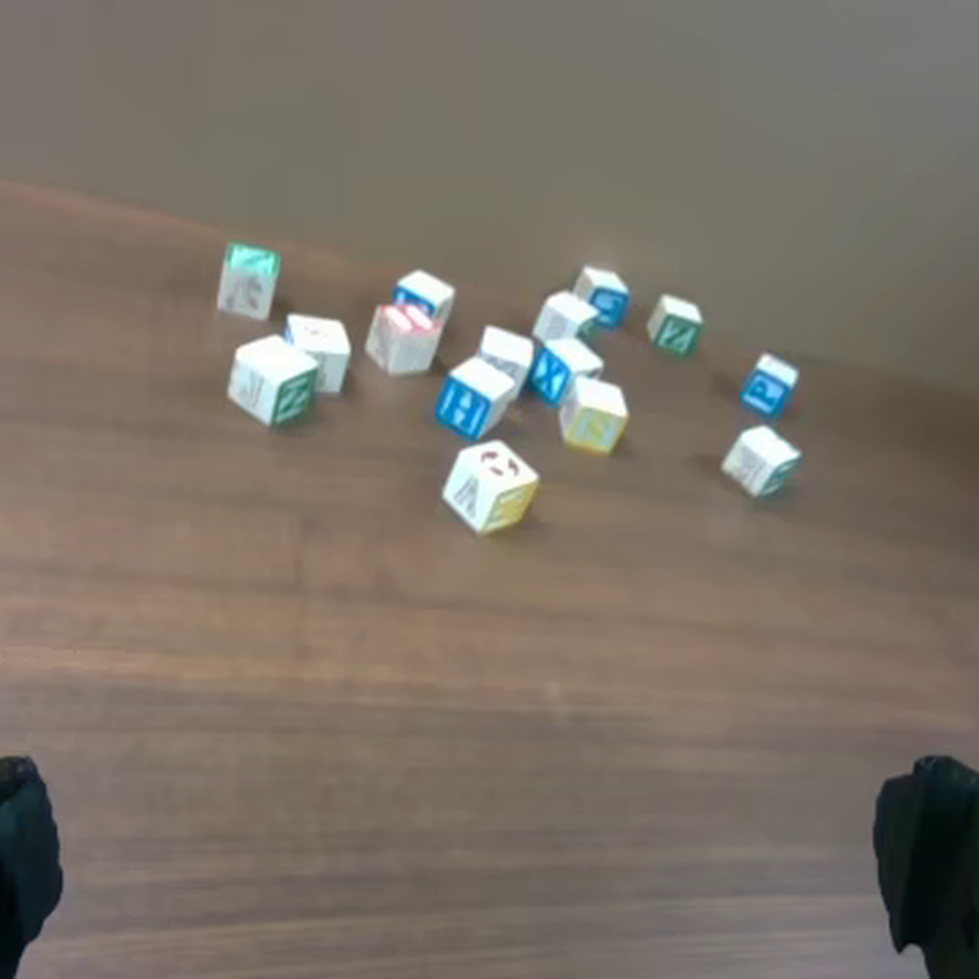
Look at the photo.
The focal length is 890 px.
How wide is the W-marked cube at <596, 417> where the fingers would close on it? Answer in centimeters.
=> The width across the W-marked cube at <596, 417> works out to 3.8 centimeters.
